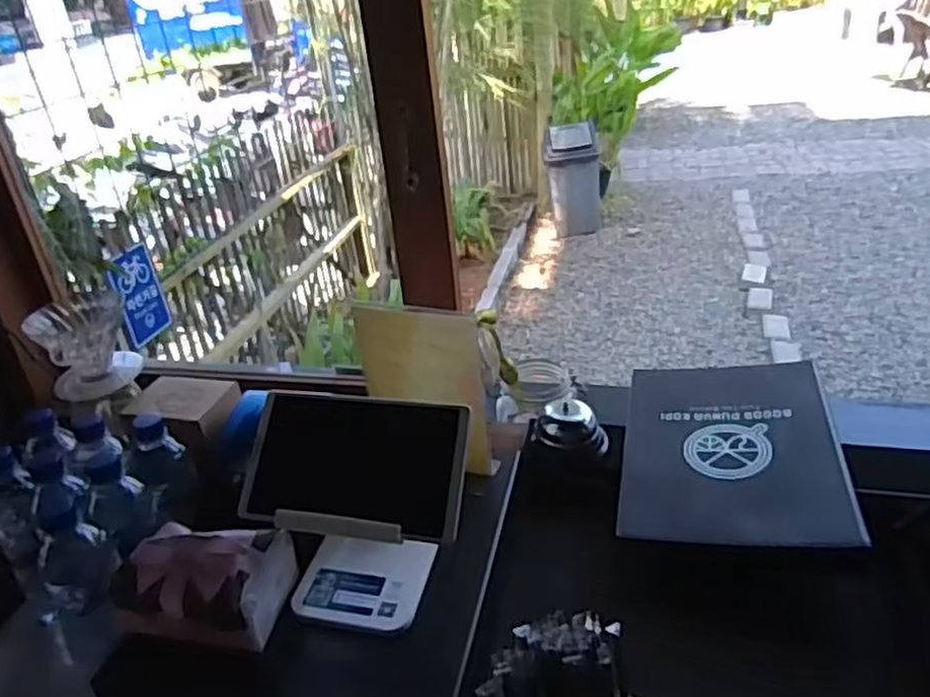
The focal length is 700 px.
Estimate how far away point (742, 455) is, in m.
0.83
